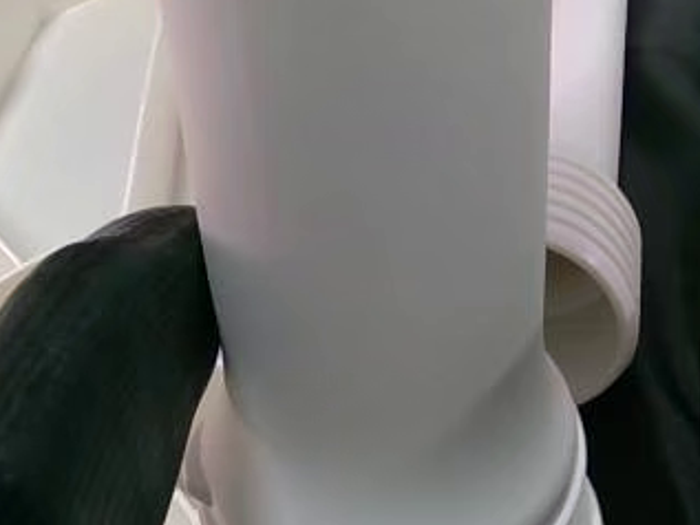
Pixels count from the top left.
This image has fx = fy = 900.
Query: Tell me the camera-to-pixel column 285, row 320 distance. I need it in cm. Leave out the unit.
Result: 8.3
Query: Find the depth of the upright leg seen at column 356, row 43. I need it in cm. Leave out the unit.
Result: 6.8
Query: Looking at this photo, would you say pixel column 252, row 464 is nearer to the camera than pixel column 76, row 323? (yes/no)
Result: no
